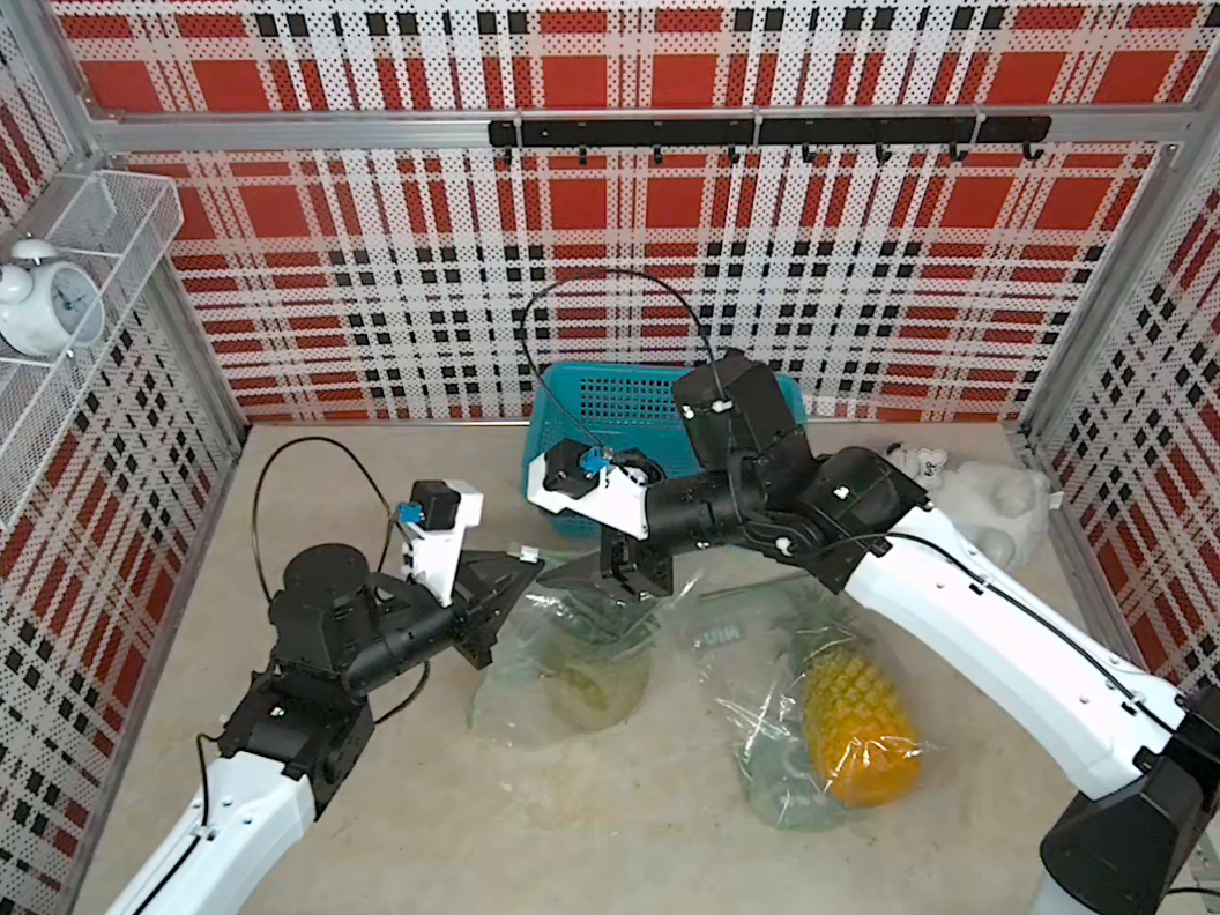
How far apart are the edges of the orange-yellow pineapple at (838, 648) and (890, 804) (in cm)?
16.2
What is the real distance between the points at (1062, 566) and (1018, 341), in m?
0.316
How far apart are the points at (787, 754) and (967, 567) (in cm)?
48.3
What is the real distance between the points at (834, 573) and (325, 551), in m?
0.345
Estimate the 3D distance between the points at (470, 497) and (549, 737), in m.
0.358
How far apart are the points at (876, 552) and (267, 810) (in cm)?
39.8
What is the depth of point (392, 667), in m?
0.636
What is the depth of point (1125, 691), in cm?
45.6
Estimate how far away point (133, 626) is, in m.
1.019
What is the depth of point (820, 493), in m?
0.518
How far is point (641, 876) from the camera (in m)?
0.838
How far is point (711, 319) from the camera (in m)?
1.163
